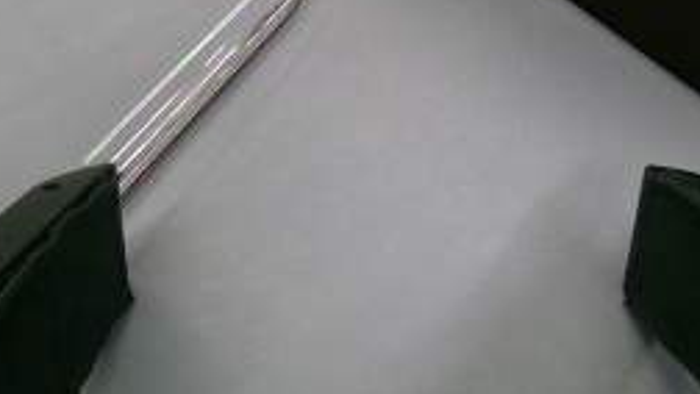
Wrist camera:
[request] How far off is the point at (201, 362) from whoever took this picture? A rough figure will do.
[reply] Around 97 millimeters
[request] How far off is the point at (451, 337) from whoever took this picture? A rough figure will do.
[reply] Around 101 millimeters
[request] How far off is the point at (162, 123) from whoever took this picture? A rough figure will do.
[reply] Around 115 millimeters
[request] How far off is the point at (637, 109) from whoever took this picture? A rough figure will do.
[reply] Around 121 millimeters
